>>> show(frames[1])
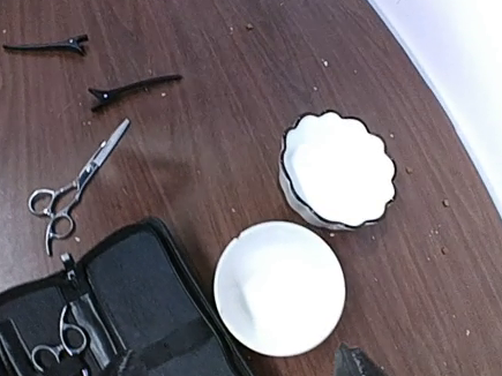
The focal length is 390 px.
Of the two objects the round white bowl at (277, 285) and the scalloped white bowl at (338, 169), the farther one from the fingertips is the scalloped white bowl.
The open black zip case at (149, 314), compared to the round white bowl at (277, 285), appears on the left side in the image.
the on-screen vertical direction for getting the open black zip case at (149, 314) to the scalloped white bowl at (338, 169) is up
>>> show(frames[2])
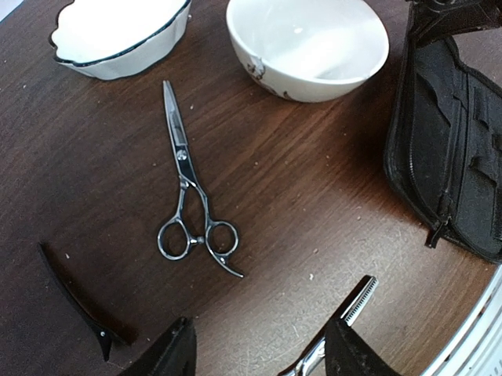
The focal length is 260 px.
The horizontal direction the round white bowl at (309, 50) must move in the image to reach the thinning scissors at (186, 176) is left.
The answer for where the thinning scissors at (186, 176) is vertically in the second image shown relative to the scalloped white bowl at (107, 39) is down.
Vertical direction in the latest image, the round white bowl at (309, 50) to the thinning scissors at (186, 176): down.
